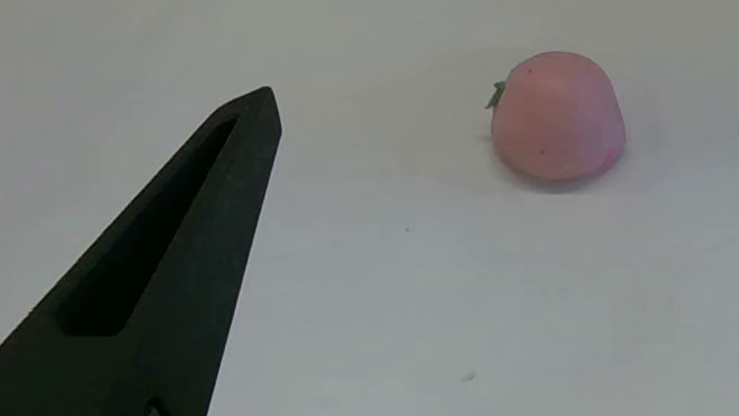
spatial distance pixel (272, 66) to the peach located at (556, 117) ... 17.1 cm
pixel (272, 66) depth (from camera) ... 40.6 cm
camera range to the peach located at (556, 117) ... 30.5 cm
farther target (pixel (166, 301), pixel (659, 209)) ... pixel (659, 209)
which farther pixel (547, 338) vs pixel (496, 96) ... pixel (496, 96)
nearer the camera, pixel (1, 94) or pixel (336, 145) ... pixel (336, 145)
